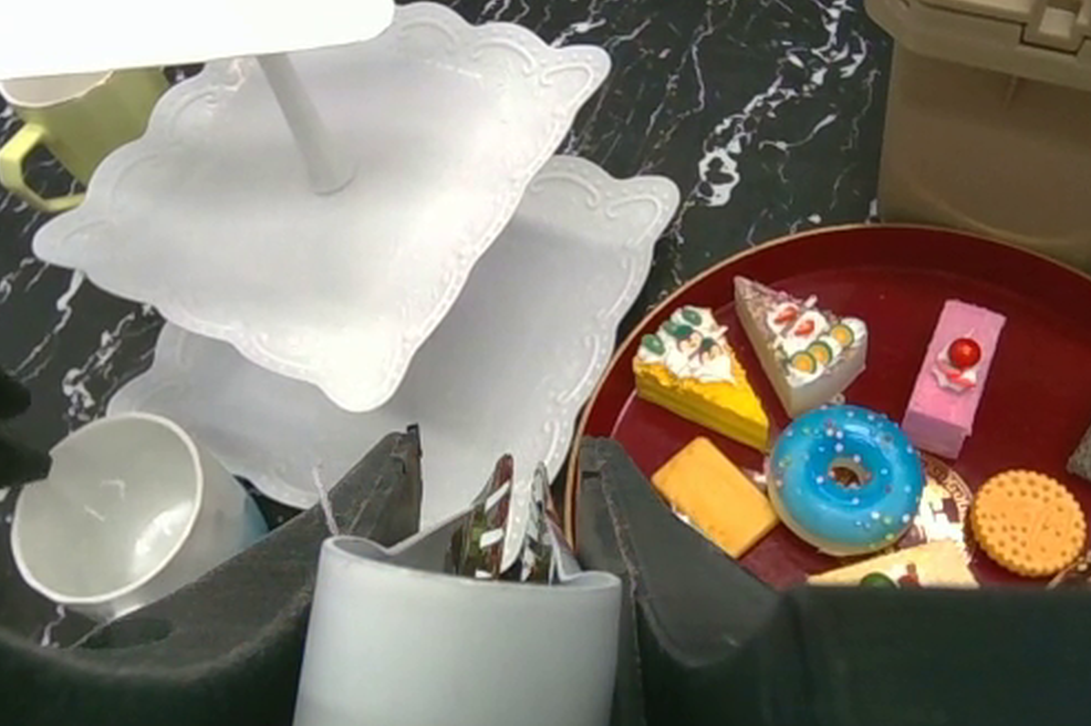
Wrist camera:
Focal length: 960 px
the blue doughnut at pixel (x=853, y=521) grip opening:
6.7 cm
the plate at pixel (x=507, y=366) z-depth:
50.9 cm
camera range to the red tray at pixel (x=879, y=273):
50.4 cm
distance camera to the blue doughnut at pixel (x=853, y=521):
41.2 cm
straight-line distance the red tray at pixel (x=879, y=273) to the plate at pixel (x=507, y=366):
20.2 cm
